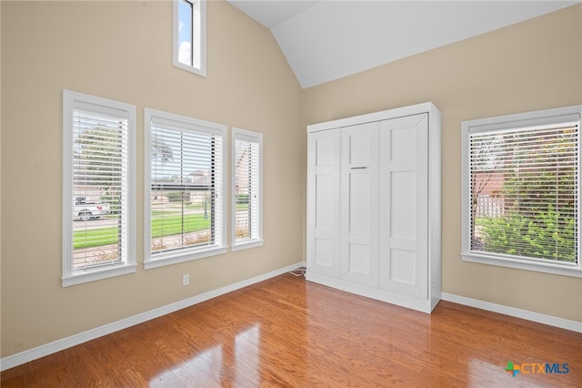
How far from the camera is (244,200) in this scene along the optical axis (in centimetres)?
396

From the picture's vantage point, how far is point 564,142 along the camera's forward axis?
277 centimetres

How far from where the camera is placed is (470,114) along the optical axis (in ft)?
10.7

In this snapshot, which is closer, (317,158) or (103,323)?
(103,323)

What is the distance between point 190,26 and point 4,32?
5.87ft

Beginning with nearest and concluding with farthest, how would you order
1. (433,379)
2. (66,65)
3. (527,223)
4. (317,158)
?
(433,379)
(66,65)
(527,223)
(317,158)

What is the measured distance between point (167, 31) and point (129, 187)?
5.65 ft

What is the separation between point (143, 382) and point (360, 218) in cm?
273

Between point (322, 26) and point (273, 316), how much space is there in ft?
12.3

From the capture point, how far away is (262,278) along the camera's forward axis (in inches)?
165

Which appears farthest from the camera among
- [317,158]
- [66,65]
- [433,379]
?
[317,158]

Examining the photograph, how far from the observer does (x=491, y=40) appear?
312cm

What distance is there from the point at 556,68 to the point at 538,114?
0.45 metres

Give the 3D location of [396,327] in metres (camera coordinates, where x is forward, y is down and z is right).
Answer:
(2.78, 1.30, 1.03)

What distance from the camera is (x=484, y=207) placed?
322 centimetres

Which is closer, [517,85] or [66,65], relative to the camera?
[66,65]

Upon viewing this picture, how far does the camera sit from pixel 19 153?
2.17 m

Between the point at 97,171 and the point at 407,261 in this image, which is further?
the point at 407,261

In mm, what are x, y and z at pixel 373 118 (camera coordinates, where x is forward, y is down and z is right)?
(3494, -923, 1012)

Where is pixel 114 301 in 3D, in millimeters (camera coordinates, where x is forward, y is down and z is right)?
(2684, 1018, -1671)

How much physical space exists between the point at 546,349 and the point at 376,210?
6.23 ft

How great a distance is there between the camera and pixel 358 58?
4.02 metres

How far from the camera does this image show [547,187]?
284cm
